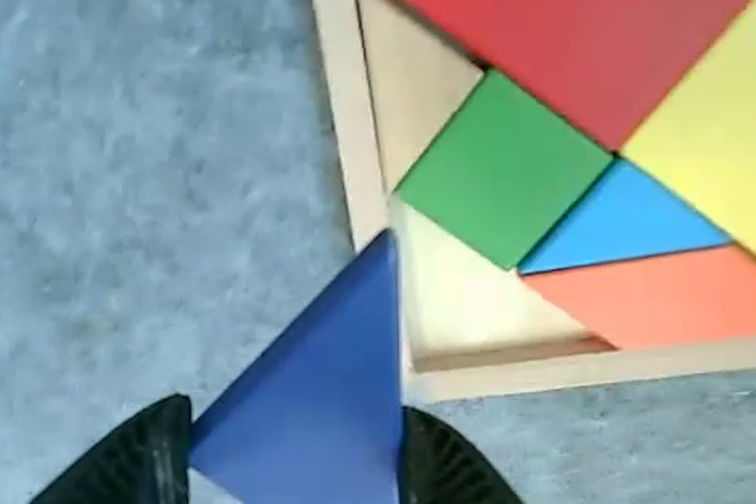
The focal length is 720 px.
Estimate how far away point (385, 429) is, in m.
0.112
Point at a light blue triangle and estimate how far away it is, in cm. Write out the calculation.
Pixel: (630, 219)
Edge pixels: (611, 164), (625, 259)
Span in the image = sqrt((625 - 611)^2 + (259 - 164)^2) = 96 px
Physical span ≈ 2.3 cm
Distance from the camera = focal length * physical span / span in the image = 720 * 2.3 / 96 = 17.2 cm
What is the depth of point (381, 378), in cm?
10.9
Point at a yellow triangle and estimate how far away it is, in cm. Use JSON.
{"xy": [724, 129], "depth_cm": 15.8}
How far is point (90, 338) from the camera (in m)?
0.205
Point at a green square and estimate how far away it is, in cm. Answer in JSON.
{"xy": [503, 173], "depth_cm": 16.6}
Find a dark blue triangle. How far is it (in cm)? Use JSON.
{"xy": [318, 434], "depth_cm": 11.4}
